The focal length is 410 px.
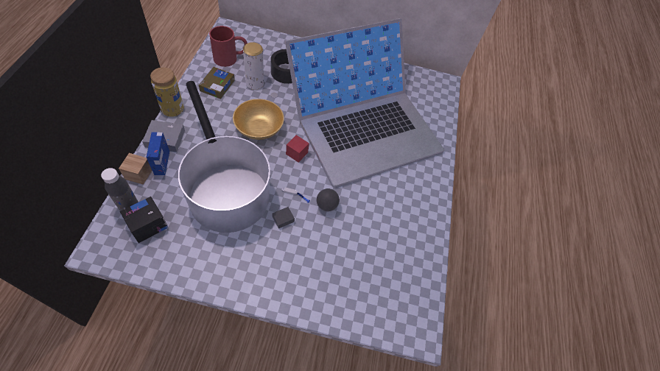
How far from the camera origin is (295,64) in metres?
1.08

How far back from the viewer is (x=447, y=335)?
1717 mm

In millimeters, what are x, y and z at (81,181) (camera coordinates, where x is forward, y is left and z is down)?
(1322, 809, -13)

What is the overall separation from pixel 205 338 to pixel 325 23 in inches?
49.52

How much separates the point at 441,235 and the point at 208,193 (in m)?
0.59

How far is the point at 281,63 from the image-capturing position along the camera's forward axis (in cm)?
127.0

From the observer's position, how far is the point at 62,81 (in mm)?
1130

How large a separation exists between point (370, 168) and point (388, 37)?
15.34 inches

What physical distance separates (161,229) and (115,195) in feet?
0.41

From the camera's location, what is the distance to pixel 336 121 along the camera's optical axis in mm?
1158

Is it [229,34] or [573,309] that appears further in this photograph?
[573,309]

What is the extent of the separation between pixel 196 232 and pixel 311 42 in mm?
570

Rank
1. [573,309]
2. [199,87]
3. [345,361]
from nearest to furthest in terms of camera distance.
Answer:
[199,87] → [345,361] → [573,309]

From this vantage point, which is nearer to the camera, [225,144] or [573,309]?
[225,144]

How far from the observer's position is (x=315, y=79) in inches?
44.01

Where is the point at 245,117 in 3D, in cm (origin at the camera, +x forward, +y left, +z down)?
(112.8, 23.4, -18.9)

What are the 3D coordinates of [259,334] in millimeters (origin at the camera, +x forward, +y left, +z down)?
(1632, 283, 599)

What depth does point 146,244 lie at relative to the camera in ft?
3.00

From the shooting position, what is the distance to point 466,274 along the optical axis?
187.3 cm

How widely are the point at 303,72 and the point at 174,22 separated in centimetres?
185.6

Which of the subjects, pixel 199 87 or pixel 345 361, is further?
pixel 345 361

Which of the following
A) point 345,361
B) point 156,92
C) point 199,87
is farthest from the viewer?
point 345,361

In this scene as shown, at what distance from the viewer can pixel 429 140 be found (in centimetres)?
116.2
